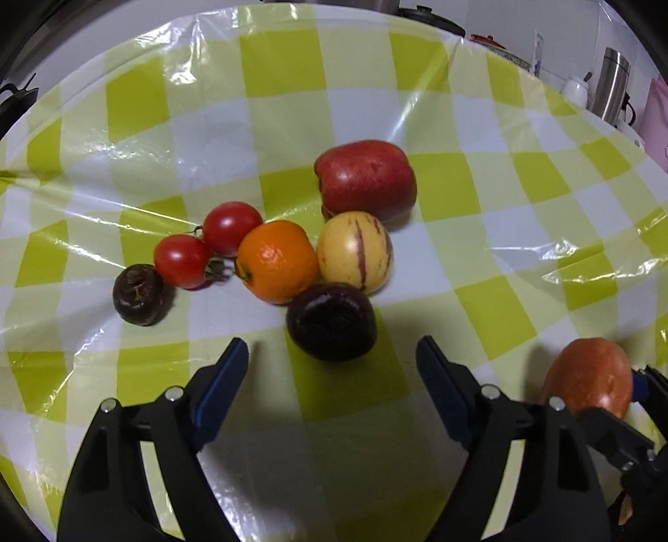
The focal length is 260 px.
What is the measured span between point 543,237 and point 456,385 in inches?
6.90

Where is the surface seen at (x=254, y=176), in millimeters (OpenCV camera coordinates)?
(-54, -67, 160)

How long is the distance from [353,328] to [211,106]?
0.16 metres

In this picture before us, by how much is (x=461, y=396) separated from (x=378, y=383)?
0.06 meters

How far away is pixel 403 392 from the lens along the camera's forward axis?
0.12 metres

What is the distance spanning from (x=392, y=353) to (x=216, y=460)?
0.358 ft

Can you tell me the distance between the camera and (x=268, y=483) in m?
0.09

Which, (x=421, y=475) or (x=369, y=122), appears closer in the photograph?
(x=421, y=475)

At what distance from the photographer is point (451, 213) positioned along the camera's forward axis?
0.600 ft

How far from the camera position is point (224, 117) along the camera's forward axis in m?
0.14

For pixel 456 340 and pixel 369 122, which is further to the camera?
pixel 369 122

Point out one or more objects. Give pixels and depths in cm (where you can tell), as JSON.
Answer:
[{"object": "steel flask", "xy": [611, 84]}, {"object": "small dark fruit", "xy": [138, 294], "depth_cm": 12.1}, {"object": "larger dark purple fruit", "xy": [331, 321], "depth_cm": 11.6}, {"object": "yellow-checked tablecloth", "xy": [471, 187], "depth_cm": 18.2}, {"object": "striped yellow fruit", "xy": [355, 249], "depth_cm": 12.4}, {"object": "red apple", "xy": [368, 179], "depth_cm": 13.2}]

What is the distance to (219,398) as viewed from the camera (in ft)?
0.25

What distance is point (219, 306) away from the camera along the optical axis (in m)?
0.14

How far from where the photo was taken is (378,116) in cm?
16.1

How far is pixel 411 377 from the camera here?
0.12 m

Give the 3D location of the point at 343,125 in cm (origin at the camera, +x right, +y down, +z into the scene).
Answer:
(0.6, -10.5, 15.9)

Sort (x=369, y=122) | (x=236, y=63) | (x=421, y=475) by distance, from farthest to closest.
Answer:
(x=369, y=122), (x=236, y=63), (x=421, y=475)
